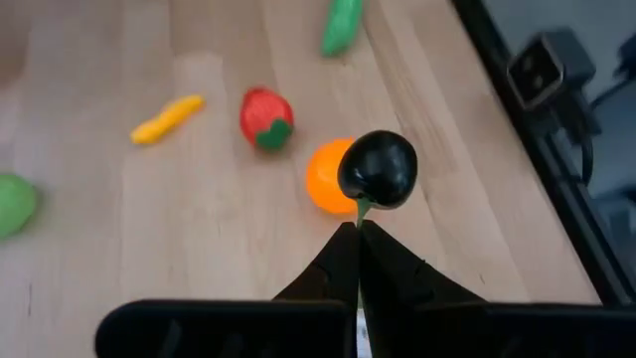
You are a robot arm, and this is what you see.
camera-to-pixel 92,227 distance: 246 millimeters
camera range gap the green cucumber seen at 343,25 over the dark berry seen at 378,169: 185 millimeters
farther one between the red strawberry seen at 266,119 and the yellow pepper seen at 167,118: the yellow pepper
measured distance the yellow pepper seen at 167,118 to the dark berry seen at 378,169: 230 millimeters
pixel 75,341 z-depth: 214 millimeters
pixel 604,176 depth estimate: 247 millimeters
